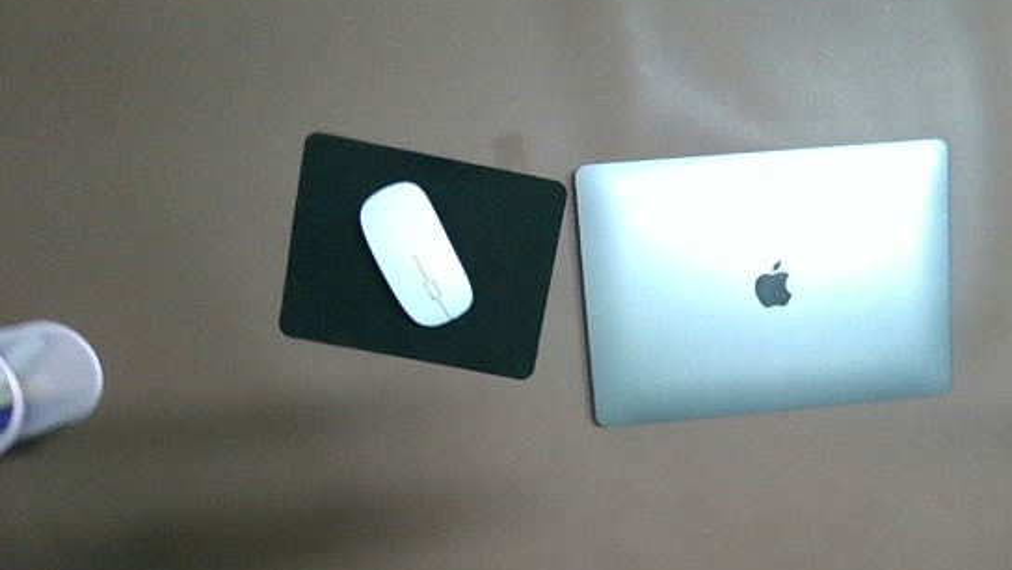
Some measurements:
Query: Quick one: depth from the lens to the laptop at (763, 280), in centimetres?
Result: 58.6 cm.
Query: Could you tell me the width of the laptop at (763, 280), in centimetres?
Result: 20.9 cm.
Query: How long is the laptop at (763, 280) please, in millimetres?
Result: 301 mm.
